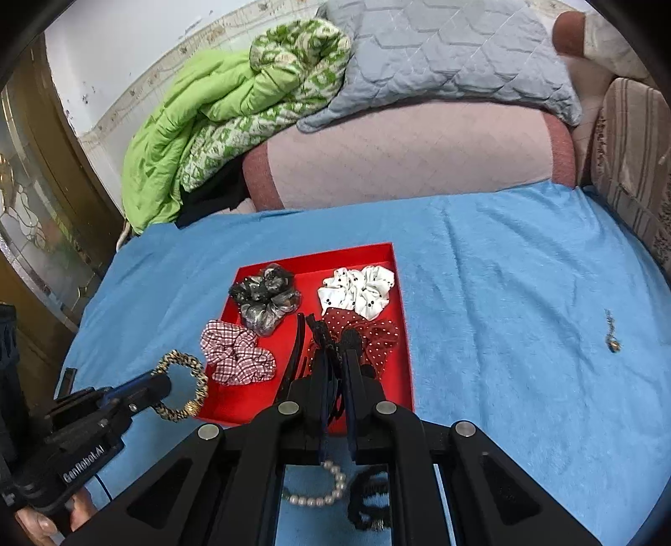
nearest to cam (the spot at pixel (321, 431)|the blue cloth @ (503, 315))	The spot at pixel (321, 431).
Euclidean the spot at pixel (502, 315)–the red tray @ (302, 273)	283 millimetres.
depth order the spot at pixel (168, 199) vs the red tray @ (302, 273) - farther	The spot at pixel (168, 199).
the spot at pixel (197, 230) distance from lens	571 millimetres.
camera-to-spot at pixel (484, 251) distance	324 millimetres.
the spot at pixel (362, 140) z-depth	441 millimetres.
the spot at pixel (362, 140) to the blue cloth @ (503, 315) dist	398 millimetres.
